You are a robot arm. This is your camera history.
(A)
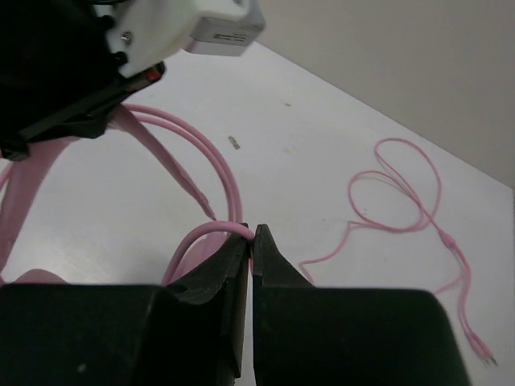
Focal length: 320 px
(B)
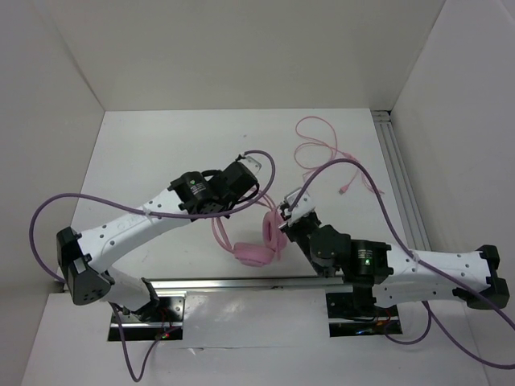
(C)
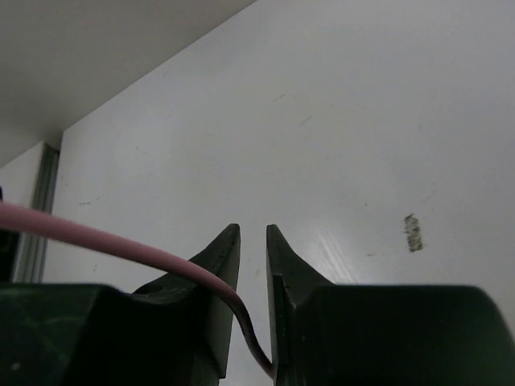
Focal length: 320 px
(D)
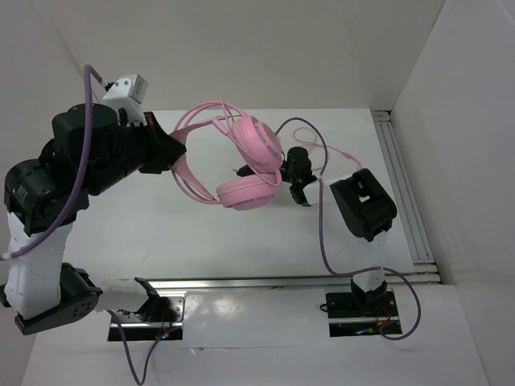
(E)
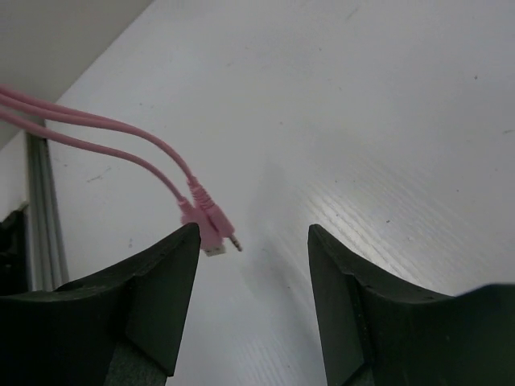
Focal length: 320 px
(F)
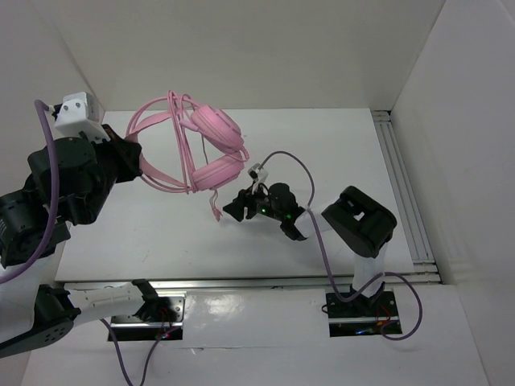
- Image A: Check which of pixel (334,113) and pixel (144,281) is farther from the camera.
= pixel (334,113)
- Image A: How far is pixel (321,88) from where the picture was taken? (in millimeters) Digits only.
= 720
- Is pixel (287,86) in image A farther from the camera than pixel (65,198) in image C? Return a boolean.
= true
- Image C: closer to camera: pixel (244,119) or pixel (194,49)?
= pixel (244,119)
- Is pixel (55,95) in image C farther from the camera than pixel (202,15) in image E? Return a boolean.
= true
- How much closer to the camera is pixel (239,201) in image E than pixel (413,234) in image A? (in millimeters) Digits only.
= 296
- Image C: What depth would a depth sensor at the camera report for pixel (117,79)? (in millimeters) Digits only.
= 602
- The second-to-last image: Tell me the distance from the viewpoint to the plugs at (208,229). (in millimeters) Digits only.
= 185
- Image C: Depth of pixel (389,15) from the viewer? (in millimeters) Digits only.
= 407
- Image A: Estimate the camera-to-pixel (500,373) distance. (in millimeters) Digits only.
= 453
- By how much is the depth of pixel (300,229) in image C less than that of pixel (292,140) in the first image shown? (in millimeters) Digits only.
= 320
